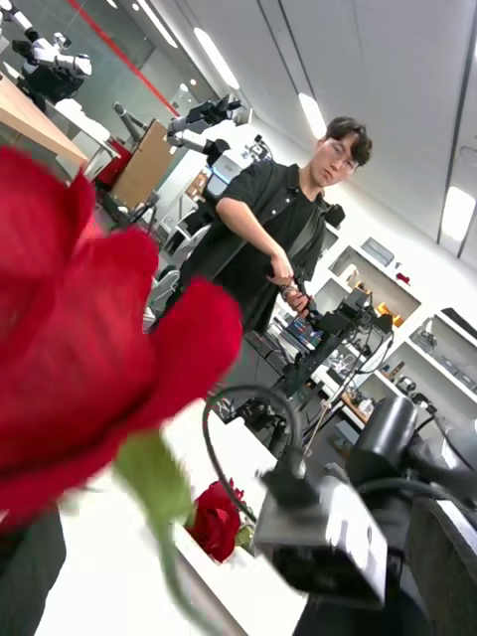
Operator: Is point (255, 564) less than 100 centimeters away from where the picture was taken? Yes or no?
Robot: Yes
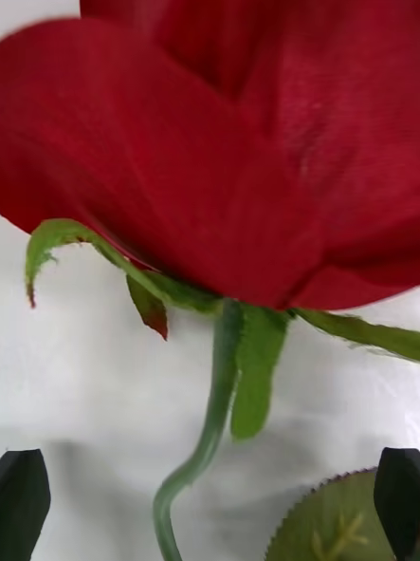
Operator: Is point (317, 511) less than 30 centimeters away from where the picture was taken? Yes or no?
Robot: Yes
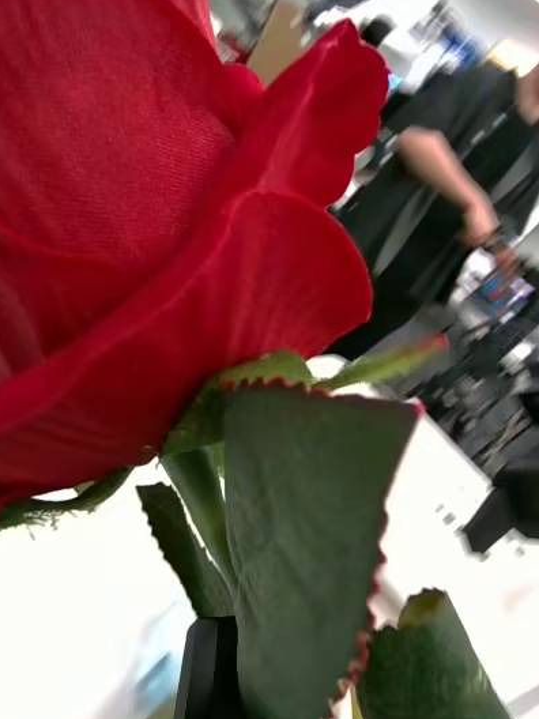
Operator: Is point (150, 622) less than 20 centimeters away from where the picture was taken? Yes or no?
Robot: No
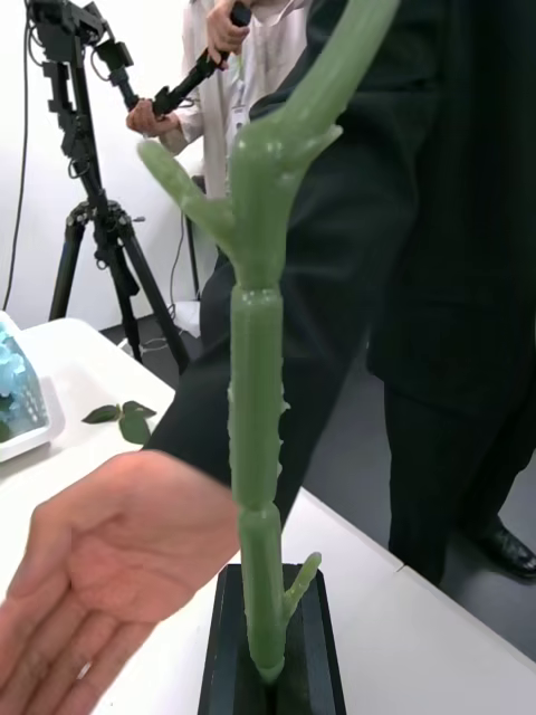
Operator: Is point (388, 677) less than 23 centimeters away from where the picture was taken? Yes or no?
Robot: No
